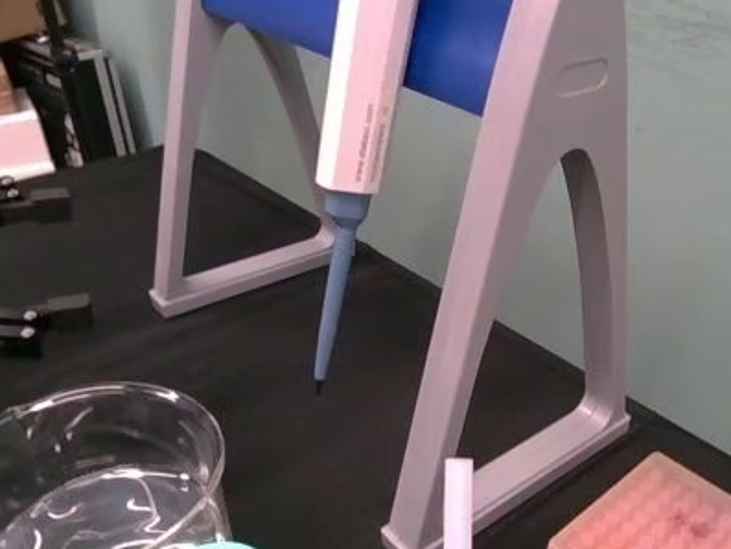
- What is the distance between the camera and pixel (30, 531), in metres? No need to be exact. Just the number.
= 0.27
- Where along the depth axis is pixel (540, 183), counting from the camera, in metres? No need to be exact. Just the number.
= 0.28
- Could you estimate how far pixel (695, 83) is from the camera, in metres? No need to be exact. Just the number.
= 0.62
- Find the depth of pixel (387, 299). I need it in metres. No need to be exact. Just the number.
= 0.55
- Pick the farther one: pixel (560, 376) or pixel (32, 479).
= pixel (560, 376)
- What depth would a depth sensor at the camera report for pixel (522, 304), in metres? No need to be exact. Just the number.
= 0.89
